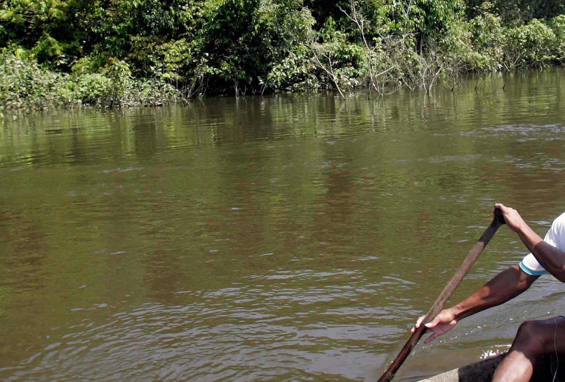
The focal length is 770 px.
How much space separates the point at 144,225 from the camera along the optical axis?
24.3 ft

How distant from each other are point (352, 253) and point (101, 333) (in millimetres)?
2105

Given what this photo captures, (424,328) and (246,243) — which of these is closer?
(424,328)

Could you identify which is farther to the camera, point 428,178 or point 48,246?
point 428,178

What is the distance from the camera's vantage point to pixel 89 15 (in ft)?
66.1

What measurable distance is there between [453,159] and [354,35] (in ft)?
34.6

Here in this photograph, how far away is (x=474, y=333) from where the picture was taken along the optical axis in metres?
4.72

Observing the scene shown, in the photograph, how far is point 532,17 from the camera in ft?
91.1

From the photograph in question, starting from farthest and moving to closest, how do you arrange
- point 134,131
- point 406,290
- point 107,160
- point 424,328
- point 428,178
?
point 134,131, point 107,160, point 428,178, point 406,290, point 424,328

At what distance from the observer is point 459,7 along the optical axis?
2146cm

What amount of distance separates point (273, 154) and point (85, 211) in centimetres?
345

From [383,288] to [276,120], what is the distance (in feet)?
31.4

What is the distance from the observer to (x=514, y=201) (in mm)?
7383

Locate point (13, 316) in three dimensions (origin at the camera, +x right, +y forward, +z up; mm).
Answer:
(-1754, 5322, -814)

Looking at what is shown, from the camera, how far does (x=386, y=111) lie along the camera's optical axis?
1531 centimetres

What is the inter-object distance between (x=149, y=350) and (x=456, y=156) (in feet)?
20.4

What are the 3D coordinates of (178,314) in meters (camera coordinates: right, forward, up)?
(-0.67, 5.18, -0.80)

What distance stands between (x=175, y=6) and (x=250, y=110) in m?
4.34

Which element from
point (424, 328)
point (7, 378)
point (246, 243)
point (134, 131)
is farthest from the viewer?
point (134, 131)

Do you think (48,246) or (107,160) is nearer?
(48,246)

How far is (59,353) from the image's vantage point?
4.70 m

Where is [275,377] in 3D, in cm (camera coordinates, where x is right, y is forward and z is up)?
(-3, 420, -99)

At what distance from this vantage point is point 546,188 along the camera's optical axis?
25.5 feet
